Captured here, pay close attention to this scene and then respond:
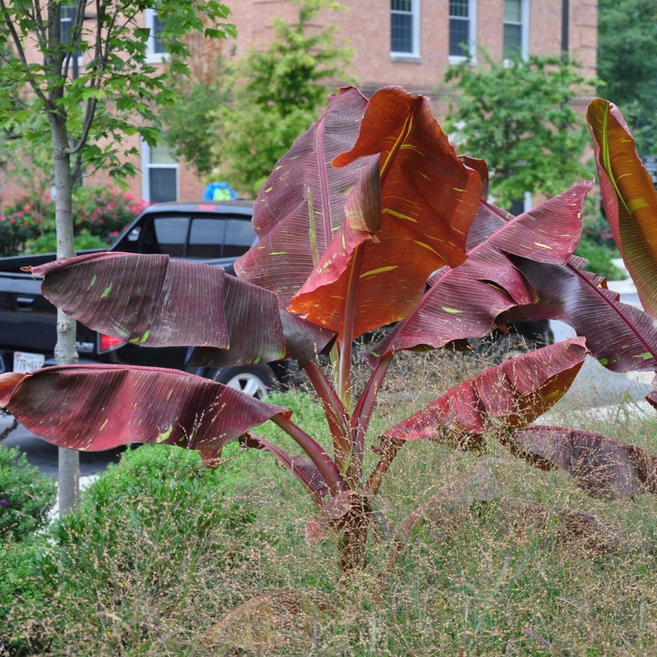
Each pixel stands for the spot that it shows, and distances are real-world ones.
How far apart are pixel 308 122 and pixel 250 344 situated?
620 inches

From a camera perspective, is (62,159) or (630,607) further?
(62,159)

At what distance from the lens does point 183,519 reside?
399cm

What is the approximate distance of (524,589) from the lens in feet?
10.4

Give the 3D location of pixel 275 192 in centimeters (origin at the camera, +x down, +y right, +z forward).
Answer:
(-71, -27, 464)

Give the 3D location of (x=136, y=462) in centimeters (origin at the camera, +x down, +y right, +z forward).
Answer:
(78, -111, 517)

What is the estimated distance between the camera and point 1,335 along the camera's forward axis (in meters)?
7.00

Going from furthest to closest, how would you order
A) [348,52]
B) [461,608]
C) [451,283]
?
[348,52] > [451,283] > [461,608]

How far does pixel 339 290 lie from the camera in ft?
13.0

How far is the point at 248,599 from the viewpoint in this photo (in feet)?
11.9

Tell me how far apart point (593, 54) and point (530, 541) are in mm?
26698

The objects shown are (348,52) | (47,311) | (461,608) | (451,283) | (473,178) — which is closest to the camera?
(461,608)

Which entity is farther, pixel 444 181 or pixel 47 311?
pixel 47 311

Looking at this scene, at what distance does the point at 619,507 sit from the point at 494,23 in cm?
2325

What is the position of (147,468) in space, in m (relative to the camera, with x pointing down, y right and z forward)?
(0.80, -1.04, 5.12)

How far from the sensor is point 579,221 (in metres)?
4.46

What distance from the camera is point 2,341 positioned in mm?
7008

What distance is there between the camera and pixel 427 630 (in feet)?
9.83

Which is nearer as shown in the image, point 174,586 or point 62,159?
point 174,586

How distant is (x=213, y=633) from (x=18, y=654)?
929 mm

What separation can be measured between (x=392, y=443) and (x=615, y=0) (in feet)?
144

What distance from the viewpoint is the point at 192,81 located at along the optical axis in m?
22.3

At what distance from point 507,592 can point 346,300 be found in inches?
56.2
